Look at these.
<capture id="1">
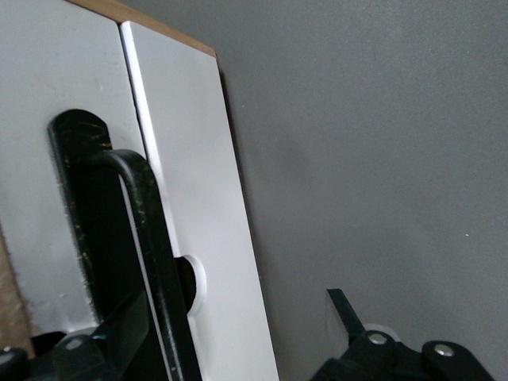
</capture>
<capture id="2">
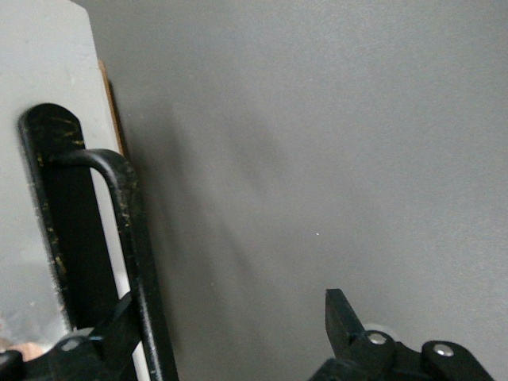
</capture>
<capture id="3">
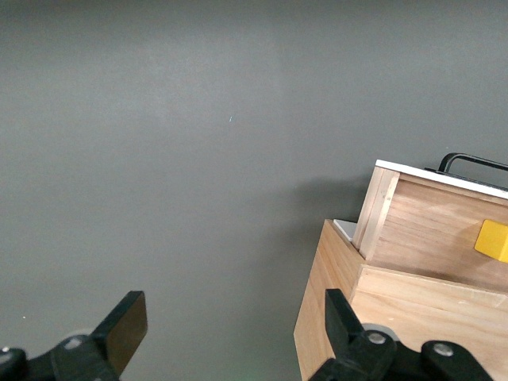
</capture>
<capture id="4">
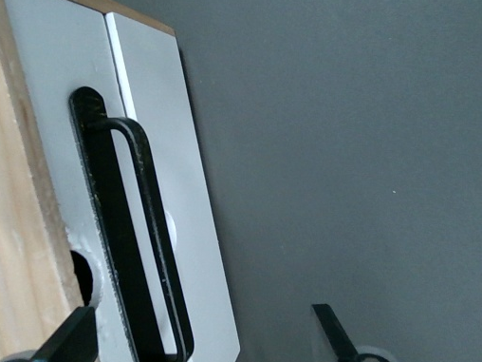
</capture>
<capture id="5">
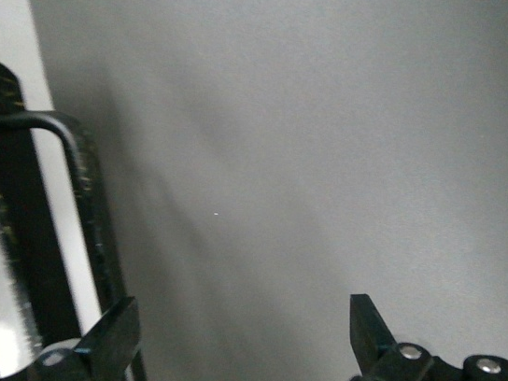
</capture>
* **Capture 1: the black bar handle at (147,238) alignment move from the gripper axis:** left: 0.04 m and up: 0.05 m
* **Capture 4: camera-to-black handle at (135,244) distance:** 0.25 m
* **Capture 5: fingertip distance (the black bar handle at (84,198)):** 0.09 m
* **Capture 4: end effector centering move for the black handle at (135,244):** left: 0.05 m and up: 0.02 m
